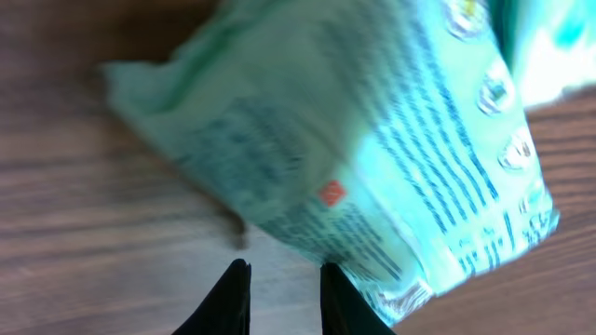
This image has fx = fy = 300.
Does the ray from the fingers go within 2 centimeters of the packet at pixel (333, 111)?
Nope.

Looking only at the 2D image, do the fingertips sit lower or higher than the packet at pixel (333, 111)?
Lower.

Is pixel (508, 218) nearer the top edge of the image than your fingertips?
Yep.

